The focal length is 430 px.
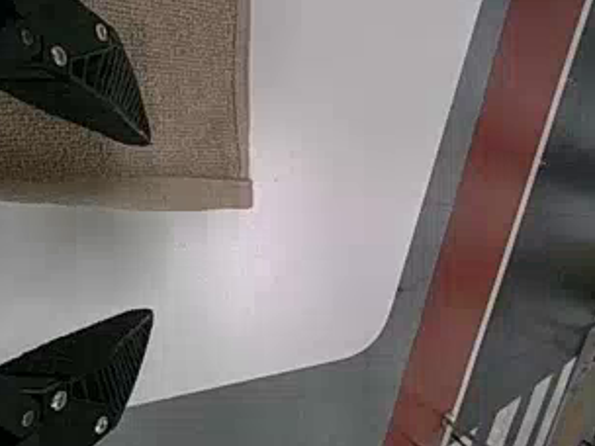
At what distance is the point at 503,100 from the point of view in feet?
6.86

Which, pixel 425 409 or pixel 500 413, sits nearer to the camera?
pixel 425 409

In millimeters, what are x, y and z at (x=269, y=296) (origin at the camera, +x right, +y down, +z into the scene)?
(-19, 48, 281)

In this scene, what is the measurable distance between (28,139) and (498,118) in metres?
2.28

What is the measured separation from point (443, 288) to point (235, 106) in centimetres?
223.4

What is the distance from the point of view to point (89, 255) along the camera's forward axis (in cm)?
20.1

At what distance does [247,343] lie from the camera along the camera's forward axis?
0.28 meters

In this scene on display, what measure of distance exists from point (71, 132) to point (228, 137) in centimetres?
7.4

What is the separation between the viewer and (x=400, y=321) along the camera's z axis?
6.737ft

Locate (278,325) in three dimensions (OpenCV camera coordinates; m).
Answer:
(-0.013, 0.071, 0.294)

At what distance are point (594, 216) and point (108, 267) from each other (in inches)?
185.03

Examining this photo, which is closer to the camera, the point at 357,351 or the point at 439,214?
the point at 357,351

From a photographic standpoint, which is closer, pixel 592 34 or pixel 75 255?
pixel 75 255

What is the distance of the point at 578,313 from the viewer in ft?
15.49

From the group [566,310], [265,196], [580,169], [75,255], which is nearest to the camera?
[75,255]

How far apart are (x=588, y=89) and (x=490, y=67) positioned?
4.776 feet

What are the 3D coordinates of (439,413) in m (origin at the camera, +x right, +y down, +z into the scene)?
(0.944, 1.269, 2.776)

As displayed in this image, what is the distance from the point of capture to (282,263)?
28.0 centimetres

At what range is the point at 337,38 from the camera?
0.839ft

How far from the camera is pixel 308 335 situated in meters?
0.32

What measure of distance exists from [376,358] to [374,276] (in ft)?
5.90

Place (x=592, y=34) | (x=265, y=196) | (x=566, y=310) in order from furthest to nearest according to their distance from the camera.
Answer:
(x=566, y=310) → (x=592, y=34) → (x=265, y=196)

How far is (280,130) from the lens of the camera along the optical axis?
0.25 metres
